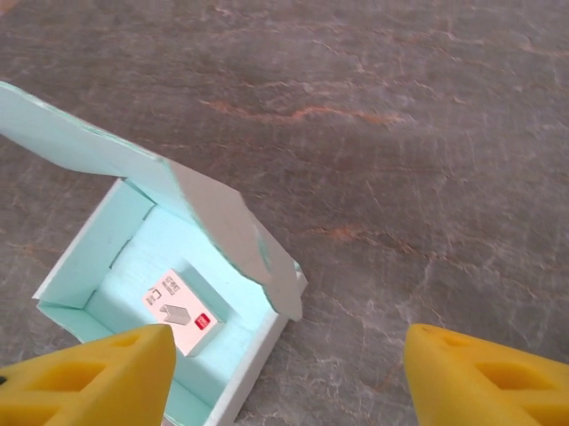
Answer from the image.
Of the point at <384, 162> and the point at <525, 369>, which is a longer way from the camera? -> The point at <384, 162>.
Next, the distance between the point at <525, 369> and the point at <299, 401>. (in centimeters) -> 17.4cm.
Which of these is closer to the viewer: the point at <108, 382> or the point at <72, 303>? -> The point at <108, 382>.
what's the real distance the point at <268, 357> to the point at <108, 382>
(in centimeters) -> 17.7cm.
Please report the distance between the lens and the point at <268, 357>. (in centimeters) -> 22.7cm.
